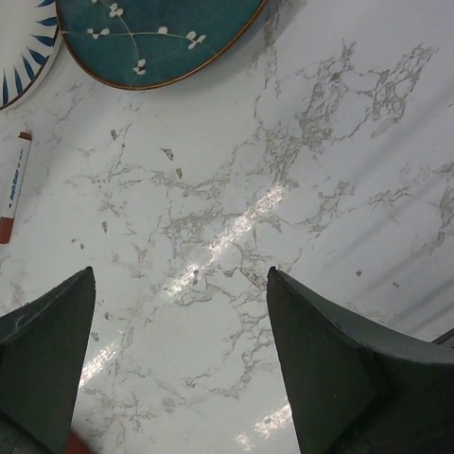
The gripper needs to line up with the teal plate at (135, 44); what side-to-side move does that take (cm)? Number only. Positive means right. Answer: -3.9
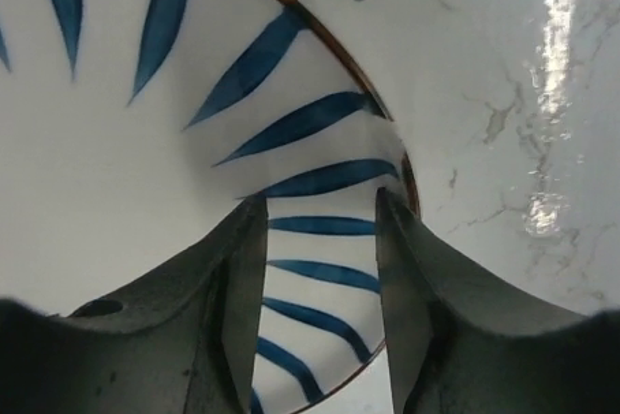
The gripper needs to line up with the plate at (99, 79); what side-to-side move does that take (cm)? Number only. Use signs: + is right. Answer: -5.6
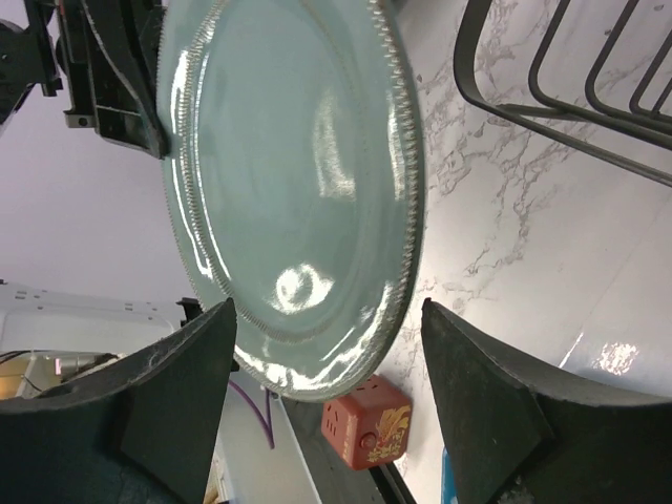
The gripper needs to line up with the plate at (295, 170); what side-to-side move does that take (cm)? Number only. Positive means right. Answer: -1.5
